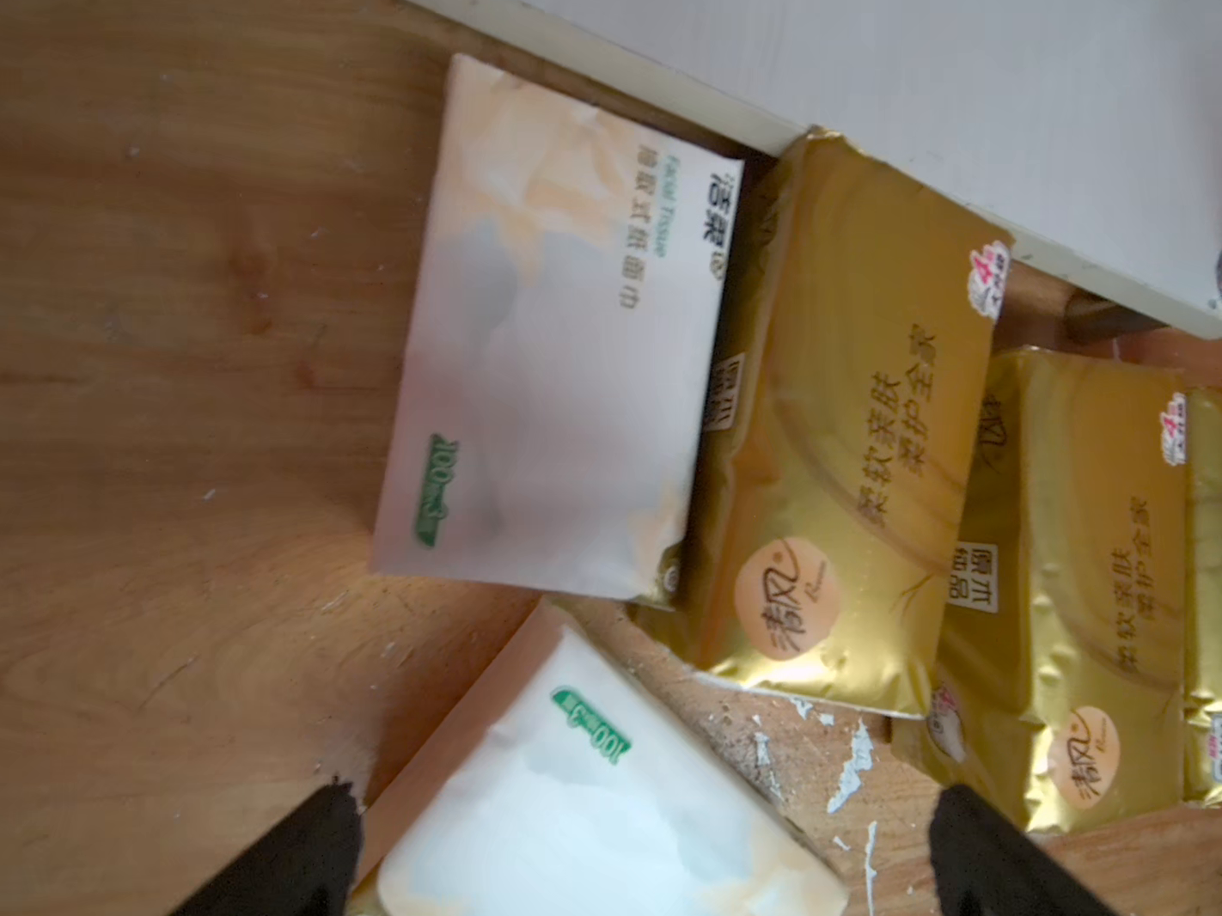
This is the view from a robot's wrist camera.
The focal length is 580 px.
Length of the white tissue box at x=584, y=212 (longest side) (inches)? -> 5.1 in
